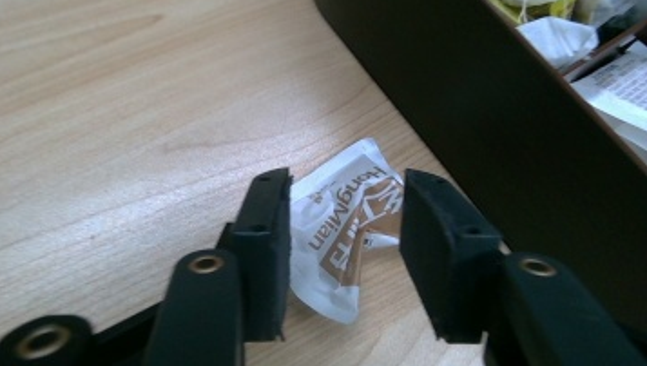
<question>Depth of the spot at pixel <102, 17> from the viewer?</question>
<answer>Approx. 155 mm.</answer>
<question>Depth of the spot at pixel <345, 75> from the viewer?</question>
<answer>Approx. 171 mm.</answer>
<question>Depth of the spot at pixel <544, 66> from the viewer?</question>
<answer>Approx. 107 mm.</answer>
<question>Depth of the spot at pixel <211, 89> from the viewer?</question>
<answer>Approx. 154 mm.</answer>
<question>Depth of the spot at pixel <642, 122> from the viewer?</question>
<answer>Approx. 153 mm.</answer>
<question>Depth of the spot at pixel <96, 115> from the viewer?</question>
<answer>Approx. 140 mm.</answer>
